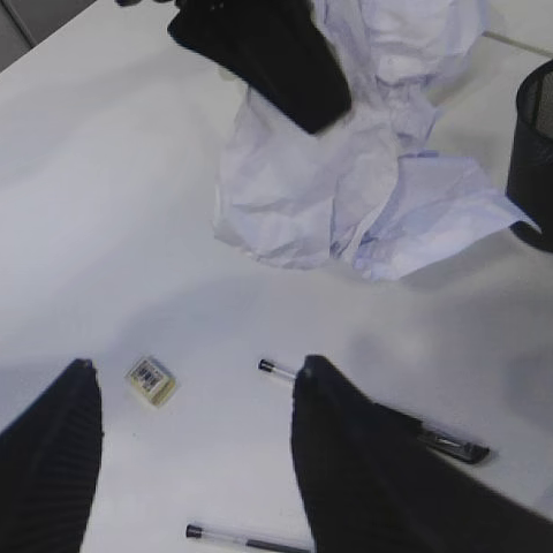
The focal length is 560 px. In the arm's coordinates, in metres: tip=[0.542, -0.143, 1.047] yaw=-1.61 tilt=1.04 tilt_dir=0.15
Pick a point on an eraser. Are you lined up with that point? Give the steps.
Eraser: at (151, 379)
Spot straight below the gripper: (329, 534)
Offset right in the picture: about -0.117 m
Offset up in the picture: about 0.111 m
Picture right, in the arm's axes = (cos(yaw), sin(yaw)) = (cos(-1.61), sin(-1.61)) = (-0.039, -0.999)
Picture up, in the arm's axes = (-sin(yaw), cos(yaw)) = (0.999, -0.039)
Move = offset right * picture right + offset up * picture up = -0.117 * (-0.039, -0.999) + 0.111 * (0.999, -0.039) = (0.115, 0.113) m
New position = tip + move = (0.542, -0.143) + (0.115, 0.113) = (0.657, -0.030) m
Distance to move = sqrt(0.115^2 + 0.113^2) = 0.161 m
Lined up (within 0.02 m)? 0.161 >= 0.02, so no
